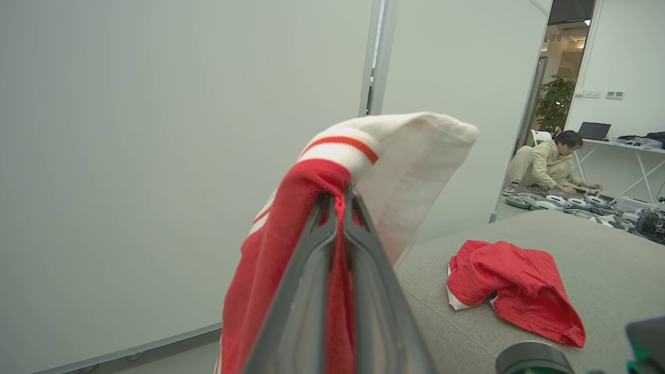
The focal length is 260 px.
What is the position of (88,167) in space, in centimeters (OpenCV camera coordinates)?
(-43.8, -3.5, 45.1)

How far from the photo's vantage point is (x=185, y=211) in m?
0.57

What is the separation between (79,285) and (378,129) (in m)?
0.69

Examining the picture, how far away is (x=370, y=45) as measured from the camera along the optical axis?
2.287 feet

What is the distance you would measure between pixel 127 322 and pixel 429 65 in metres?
1.07

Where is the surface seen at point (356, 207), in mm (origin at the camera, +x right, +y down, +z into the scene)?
(8, 7, 89)

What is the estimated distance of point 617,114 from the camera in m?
2.95

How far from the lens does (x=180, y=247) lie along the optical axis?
1.919ft

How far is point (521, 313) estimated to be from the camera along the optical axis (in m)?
0.42

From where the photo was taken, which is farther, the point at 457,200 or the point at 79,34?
the point at 457,200

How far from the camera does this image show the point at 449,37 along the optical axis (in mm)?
833

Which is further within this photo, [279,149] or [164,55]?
[279,149]

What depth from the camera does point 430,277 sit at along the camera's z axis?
537mm

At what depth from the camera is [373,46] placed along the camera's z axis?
70.4cm

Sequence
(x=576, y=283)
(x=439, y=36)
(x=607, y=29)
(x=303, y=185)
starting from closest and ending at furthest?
(x=303, y=185)
(x=576, y=283)
(x=439, y=36)
(x=607, y=29)

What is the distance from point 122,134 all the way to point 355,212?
55.2 cm

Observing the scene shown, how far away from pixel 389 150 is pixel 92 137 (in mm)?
566

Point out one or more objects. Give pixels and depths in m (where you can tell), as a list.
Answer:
- bright red fabric garment [266, 252]
- person [545, 164]: 2.852 m
- grey upholstered seat [609, 263]: 0.627 m
